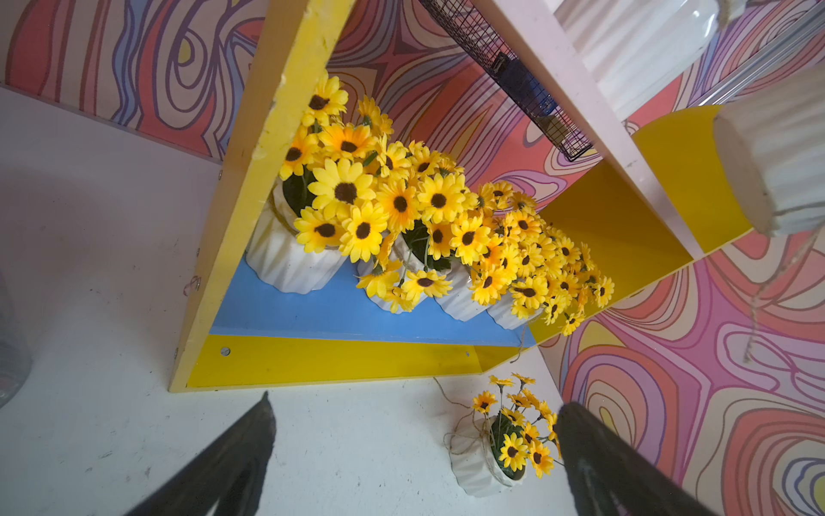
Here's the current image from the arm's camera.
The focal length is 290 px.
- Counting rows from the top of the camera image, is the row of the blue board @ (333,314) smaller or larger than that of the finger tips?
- smaller
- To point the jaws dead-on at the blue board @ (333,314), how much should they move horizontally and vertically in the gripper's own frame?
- 82 millimetres to the left, 96 millimetres down
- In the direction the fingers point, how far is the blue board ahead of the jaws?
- 173 millimetres
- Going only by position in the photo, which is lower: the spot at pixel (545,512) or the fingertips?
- the spot at pixel (545,512)
